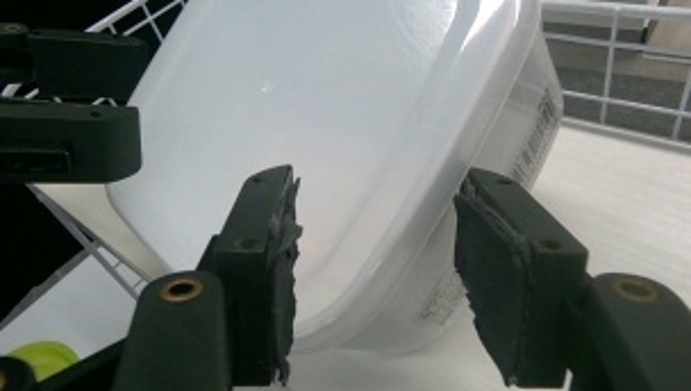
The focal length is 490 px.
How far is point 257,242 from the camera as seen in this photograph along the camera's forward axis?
0.253ft

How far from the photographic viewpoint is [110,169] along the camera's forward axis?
143 millimetres

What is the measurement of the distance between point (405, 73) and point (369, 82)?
13 millimetres

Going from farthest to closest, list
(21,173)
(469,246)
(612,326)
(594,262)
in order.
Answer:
(594,262), (21,173), (469,246), (612,326)

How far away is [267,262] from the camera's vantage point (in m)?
0.075

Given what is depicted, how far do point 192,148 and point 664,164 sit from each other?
0.171 metres

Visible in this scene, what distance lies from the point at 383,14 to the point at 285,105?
4.2 centimetres

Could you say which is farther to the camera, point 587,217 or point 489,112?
point 587,217

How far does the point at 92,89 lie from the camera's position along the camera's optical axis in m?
0.179

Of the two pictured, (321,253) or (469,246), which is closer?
(469,246)

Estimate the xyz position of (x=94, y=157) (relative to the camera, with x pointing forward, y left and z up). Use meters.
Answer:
(0.140, 0.073, 0.011)

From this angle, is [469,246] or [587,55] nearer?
[469,246]

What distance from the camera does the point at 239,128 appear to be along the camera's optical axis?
16.7cm

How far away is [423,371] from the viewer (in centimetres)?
14.9

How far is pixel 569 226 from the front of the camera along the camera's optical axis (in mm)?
173

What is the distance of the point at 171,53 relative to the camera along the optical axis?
0.605 ft

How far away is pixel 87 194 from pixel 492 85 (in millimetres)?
223

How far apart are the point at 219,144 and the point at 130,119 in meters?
0.033

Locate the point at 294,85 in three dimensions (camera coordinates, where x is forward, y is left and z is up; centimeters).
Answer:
(16.1, 1.7, 3.6)

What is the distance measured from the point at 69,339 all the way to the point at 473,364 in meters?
0.433

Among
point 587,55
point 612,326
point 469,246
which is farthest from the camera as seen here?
point 587,55

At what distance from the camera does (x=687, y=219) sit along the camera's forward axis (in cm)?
16.4

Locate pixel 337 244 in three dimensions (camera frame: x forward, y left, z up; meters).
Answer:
(0.127, 0.002, -0.012)
